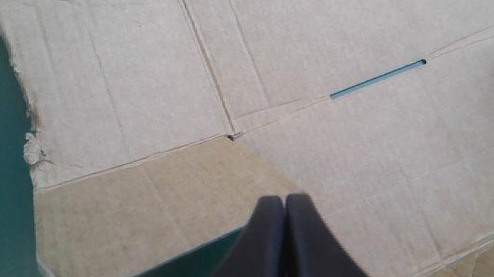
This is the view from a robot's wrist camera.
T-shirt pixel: Not in frame
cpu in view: No
